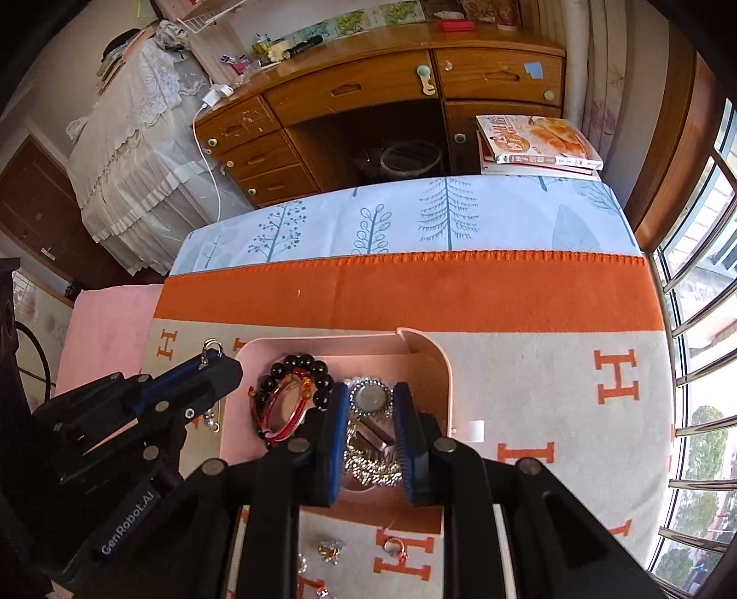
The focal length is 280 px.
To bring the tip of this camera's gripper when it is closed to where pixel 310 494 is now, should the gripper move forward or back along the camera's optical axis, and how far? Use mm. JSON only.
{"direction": "back", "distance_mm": 61}

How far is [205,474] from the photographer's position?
0.201 ft

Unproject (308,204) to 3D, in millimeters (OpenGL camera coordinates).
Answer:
(-80, 148, -343)

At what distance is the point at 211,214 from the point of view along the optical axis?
39.95 inches

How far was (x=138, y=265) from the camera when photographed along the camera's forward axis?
5.262 ft

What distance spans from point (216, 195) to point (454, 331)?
3.852ft

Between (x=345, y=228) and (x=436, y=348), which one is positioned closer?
(x=436, y=348)

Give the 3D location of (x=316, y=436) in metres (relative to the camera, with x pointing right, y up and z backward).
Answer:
(-0.018, -0.039, -0.086)

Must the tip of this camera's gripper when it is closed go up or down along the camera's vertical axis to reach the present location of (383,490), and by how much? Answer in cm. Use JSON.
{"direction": "down", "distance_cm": 9.5}

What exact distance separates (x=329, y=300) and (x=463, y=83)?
67.9 centimetres

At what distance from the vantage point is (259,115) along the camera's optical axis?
67.2 cm

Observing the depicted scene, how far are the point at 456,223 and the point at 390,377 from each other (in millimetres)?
164

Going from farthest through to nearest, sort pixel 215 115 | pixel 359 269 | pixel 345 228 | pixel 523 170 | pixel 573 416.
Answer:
pixel 215 115, pixel 523 170, pixel 345 228, pixel 359 269, pixel 573 416

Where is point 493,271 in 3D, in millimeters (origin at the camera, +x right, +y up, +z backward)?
(109, 41, -229)

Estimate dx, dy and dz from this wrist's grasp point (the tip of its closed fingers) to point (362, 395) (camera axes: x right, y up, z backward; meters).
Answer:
(-0.004, 0.000, 0.000)

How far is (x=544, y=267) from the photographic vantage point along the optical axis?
215 millimetres

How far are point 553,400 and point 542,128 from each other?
22.54 inches

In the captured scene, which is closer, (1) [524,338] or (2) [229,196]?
(1) [524,338]

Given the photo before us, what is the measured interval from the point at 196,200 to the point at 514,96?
3.916 feet

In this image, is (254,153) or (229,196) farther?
(229,196)

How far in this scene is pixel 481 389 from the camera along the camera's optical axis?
197 mm

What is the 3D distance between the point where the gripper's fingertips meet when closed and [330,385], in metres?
0.09

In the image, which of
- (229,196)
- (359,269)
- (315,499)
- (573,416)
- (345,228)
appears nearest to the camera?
(315,499)

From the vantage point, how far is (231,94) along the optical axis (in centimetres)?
65.8

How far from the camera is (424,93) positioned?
0.56 m

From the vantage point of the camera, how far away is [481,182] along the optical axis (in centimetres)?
27.5

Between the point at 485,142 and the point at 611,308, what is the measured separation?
45.9cm
